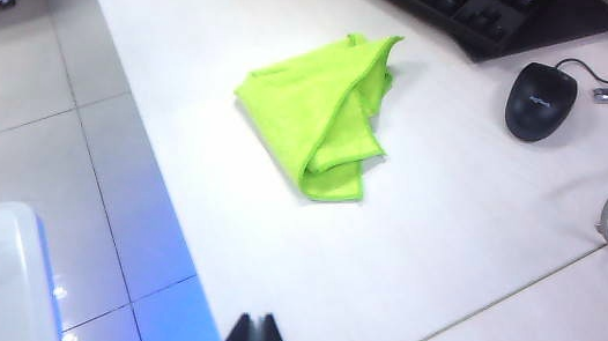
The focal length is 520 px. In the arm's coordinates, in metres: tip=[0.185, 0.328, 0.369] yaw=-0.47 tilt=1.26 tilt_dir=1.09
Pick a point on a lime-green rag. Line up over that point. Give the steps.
Lime-green rag: at (312, 103)
Going straight down, the gripper lands: below the picture
Gap right in the picture ≈ 0.022 m
Gap up in the picture ≈ 0.326 m
Picture right, in the arm's axes = (cos(yaw), sin(yaw)) = (cos(-0.47), sin(-0.47)) = (0.892, -0.453)
Picture up, in the arm's axes = (-sin(yaw), cos(yaw)) = (0.453, 0.892)
Move = gap right × picture right + gap up × picture up = 0.022 × (0.892, -0.453) + 0.326 × (0.453, 0.892) = (0.167, 0.281) m
Target = tip + move = (0.185, 0.328) + (0.167, 0.281) = (0.352, 0.609) m
Length of the move = √(0.167² + 0.281²) = 0.327 m
Lined up to begin with (within 0.02 m)? 0.327 ≥ 0.02, so no
